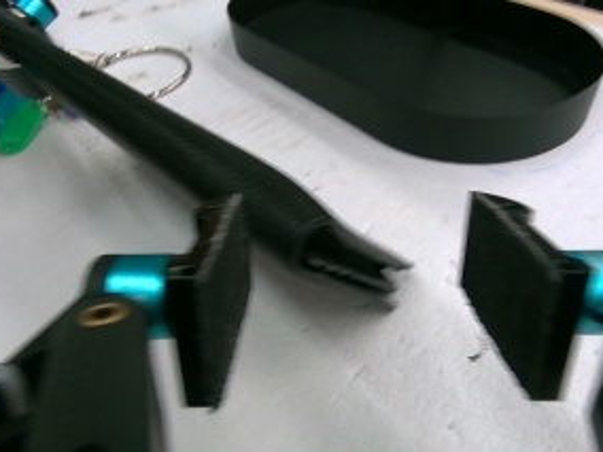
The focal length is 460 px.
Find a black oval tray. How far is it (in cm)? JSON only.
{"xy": [461, 79], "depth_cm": 31.5}
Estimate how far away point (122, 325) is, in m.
0.068
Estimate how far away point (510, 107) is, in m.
0.288
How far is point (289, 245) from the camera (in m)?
0.144
